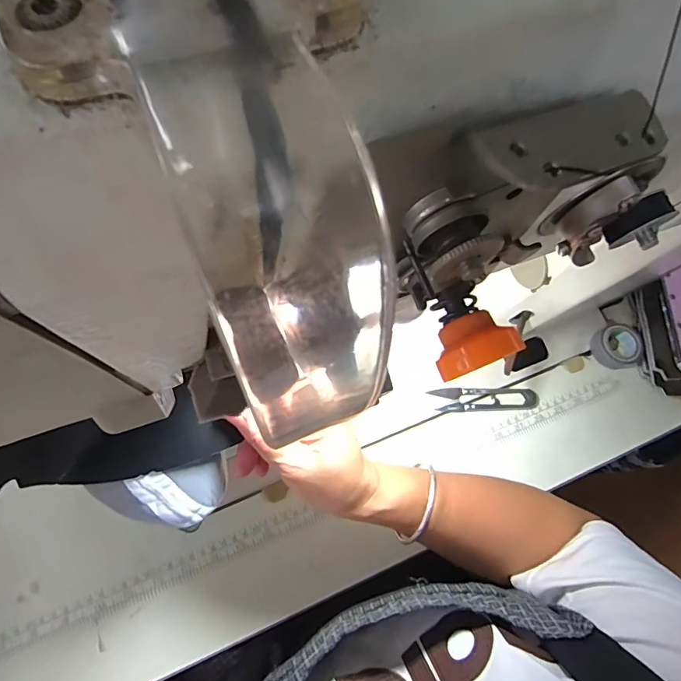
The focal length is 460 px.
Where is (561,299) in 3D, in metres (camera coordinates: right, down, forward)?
(0.189, -0.035, 0.393)

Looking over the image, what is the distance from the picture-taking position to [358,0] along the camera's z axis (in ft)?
0.224

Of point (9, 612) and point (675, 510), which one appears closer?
point (9, 612)

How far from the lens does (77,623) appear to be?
38.8cm

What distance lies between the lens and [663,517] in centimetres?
63.5

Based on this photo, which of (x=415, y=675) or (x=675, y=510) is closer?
(x=415, y=675)

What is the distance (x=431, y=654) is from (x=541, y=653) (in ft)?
0.213

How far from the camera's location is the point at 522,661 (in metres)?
0.252

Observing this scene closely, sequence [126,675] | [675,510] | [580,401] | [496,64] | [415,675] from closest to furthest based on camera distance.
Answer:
[496,64] < [415,675] < [126,675] < [580,401] < [675,510]

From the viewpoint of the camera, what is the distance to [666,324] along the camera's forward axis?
510 millimetres

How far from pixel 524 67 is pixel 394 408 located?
0.433 m

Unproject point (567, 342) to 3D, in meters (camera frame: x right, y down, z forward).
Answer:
(0.261, 0.002, 0.527)

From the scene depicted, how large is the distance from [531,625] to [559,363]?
0.998ft

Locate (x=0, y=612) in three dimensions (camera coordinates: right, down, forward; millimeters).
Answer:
(-288, 231, 387)

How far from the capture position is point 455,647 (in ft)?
0.923

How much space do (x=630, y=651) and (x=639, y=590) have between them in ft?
0.188

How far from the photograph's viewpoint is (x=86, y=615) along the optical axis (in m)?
0.392

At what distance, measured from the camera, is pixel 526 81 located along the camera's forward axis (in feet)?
0.281

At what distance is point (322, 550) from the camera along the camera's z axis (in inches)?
16.93

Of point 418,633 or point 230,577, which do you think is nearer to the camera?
point 418,633

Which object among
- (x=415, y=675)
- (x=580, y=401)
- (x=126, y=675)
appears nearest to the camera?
(x=415, y=675)

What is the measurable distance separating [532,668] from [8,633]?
41.0cm

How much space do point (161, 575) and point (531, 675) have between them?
12.25 inches
